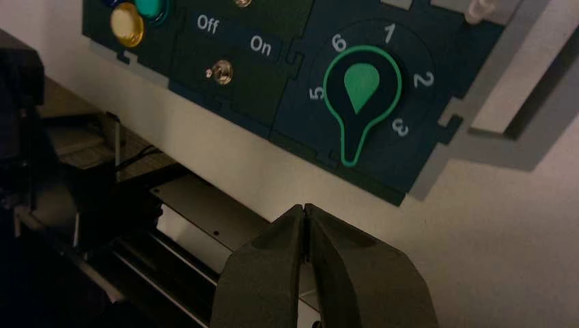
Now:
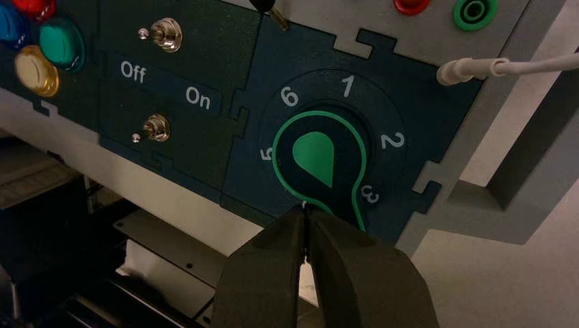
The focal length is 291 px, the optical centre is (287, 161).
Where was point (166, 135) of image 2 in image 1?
[229, 78]
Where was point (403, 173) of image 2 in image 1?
[430, 108]
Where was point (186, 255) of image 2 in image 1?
[216, 223]
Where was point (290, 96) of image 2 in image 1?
[340, 43]
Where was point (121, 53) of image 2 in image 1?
[200, 9]
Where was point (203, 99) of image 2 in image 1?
[265, 46]
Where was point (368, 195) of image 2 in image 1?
[399, 128]
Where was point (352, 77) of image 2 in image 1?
[394, 25]
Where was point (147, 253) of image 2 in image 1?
[179, 219]
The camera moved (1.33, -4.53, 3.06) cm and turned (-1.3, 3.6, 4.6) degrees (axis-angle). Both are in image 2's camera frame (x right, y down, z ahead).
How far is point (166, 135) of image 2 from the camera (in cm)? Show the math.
In image 1: (229, 78)
Lens distortion: small
Without the rotation = (229, 78) rotated by (1.3, -3.6, -4.6) degrees = (202, 75)
Disparity in y = 75 - 135 = -60 px
Pixels from centre = 75 - 161 = -86 px
Depth = (focal length · move down - pixels from centre · move ahead) / disparity = (291 · (-4.53) - (-86) · 3.06) / (-60) = (-1318.23 - (-263.16)) / (-60) = -1055.07 / (-60) = 17.6 cm
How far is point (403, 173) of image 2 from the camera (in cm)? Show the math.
In image 1: (430, 108)
Lens distortion: small
Without the rotation = (430, 108) rotated by (1.3, -3.6, -4.6) degrees = (404, 92)
Disparity in y = 92 - 173 = -81 px
Pixels from centre = 92 - 161 = -69 px
Depth = (focal length · move down - pixels from centre · move ahead) / disparity = (291 · (-4.53) - (-69) · 3.06) / (-81) = (-1318.23 - (-211.14)) / (-81) = -1107.09 / (-81) = 13.7 cm
